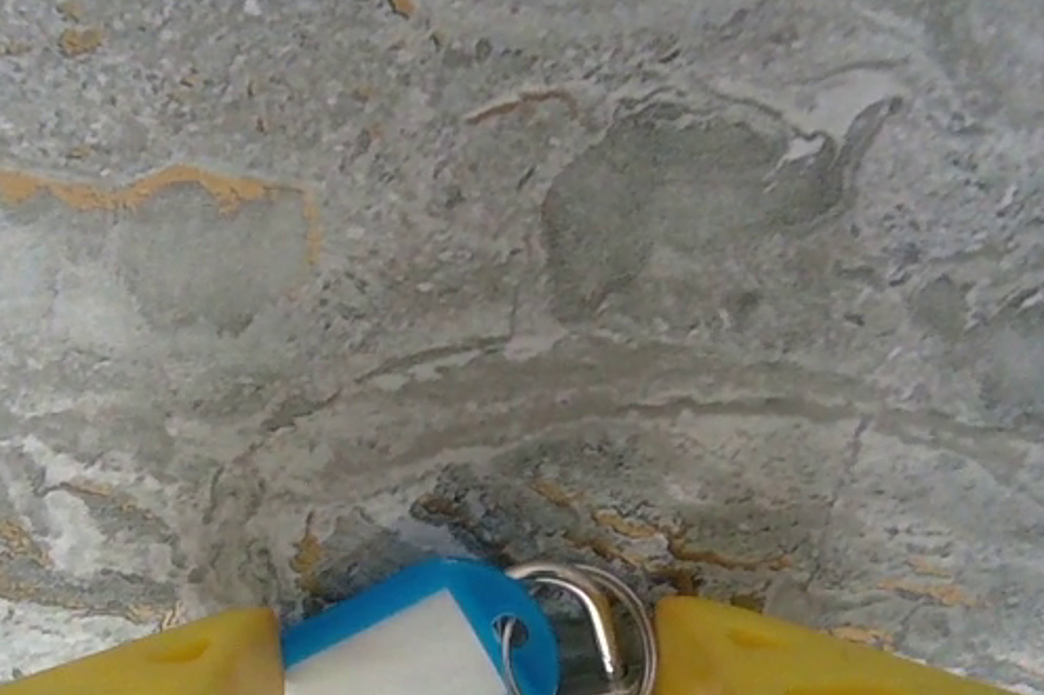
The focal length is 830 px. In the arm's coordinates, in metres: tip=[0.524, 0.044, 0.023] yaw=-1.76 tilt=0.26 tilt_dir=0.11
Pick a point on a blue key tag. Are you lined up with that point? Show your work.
Blue key tag: pixel (394, 689)
Spot straight below the gripper: (466, 642)
Error right in the image: about -0.008 m
Error up in the image: about -0.005 m
Image right, in the arm's axes = (cos(yaw), sin(yaw)) = (cos(-1.76), sin(-1.76)) = (-0.188, -0.982)
Image up, in the arm's axes = (-sin(yaw), cos(yaw)) = (0.982, -0.188)
Move = error right * image right + error up * image up = -0.008 * (-0.188, -0.982) + (-0.005) * (0.982, -0.188) = (-0.003, 0.009) m
Goal = tip + move = (0.524, 0.044) + (-0.003, 0.009) = (0.521, 0.053) m
Length of the move = sqrt((-0.003)^2 + 0.009^2) = 0.009 m
Lined up (within 0.02 m)? 0.009 < 0.02, so yes
